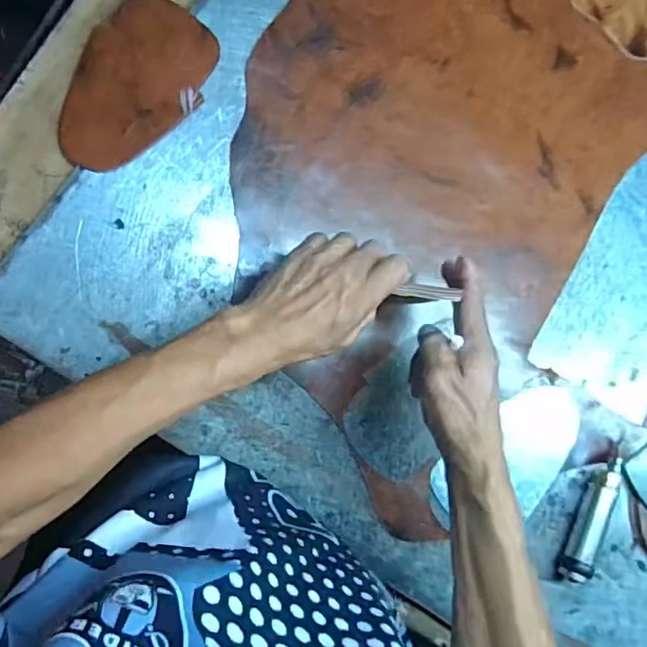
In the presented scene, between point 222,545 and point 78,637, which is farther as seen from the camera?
point 222,545

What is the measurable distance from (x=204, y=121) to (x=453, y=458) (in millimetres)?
351

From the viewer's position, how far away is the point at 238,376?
389 millimetres

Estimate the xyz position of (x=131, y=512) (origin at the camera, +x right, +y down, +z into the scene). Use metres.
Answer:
(-0.136, 0.131, 0.377)

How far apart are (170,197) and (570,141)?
40.0 cm

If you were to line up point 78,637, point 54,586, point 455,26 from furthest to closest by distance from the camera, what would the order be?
point 455,26 > point 54,586 > point 78,637

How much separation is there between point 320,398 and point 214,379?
0.172 m

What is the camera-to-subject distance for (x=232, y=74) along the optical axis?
0.507 m

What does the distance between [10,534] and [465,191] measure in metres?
0.489

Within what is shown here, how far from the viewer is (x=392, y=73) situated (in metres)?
0.557

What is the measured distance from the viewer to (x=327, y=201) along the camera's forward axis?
1.770 ft

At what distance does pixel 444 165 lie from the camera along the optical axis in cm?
57.5

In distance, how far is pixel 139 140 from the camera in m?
0.477

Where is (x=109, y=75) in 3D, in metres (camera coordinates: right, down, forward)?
(-0.188, -0.215, 0.462)

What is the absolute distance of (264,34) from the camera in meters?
0.516

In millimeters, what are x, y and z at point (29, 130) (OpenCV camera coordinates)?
(-258, -168, 453)

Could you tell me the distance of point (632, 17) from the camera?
0.635 meters

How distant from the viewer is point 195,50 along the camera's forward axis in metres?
0.489

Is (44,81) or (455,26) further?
(455,26)

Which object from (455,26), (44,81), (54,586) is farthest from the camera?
(455,26)

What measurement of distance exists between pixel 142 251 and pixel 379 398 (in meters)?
0.257

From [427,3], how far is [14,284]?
466 millimetres

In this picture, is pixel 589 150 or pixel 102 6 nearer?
pixel 102 6
